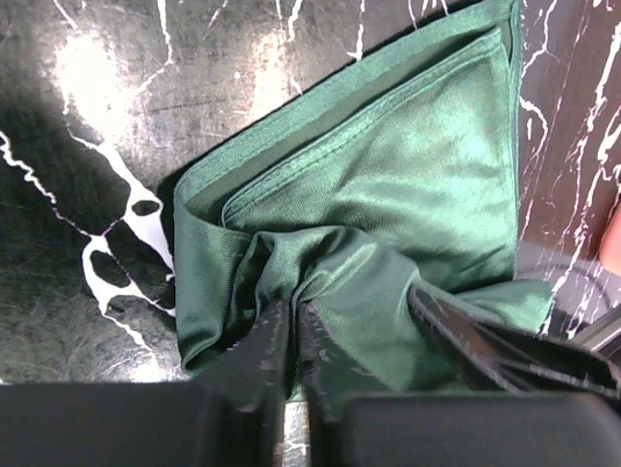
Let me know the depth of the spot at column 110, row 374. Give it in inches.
5.3 in
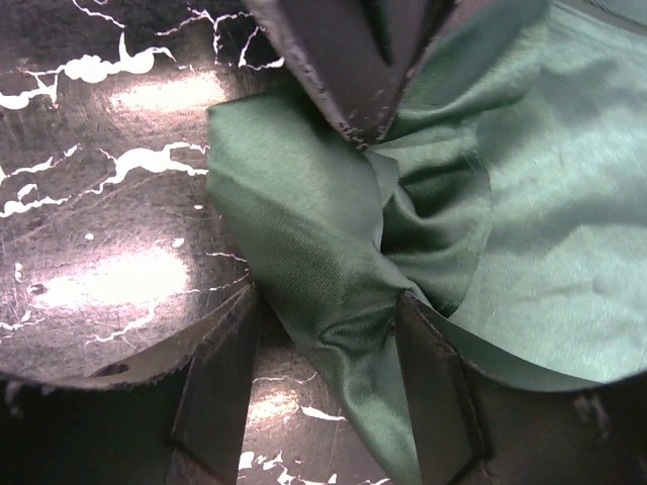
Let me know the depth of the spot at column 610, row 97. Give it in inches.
6.7 in
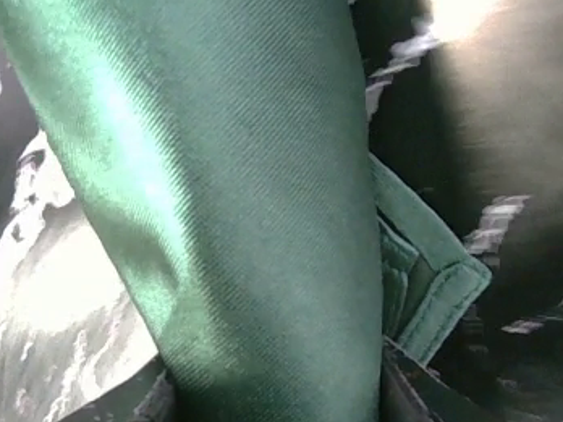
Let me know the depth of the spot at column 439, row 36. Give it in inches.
5.0 in
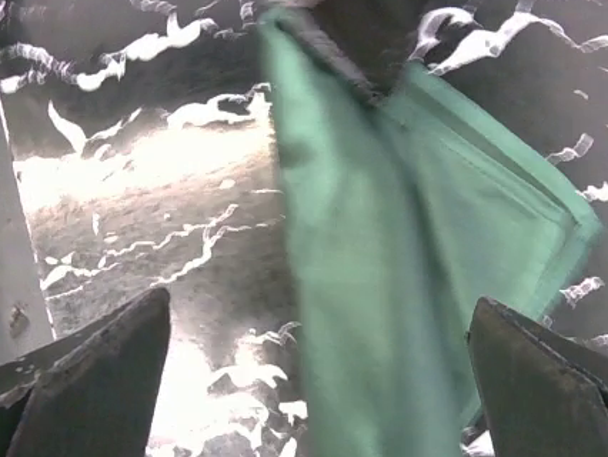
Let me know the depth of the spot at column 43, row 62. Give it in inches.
9.0 in
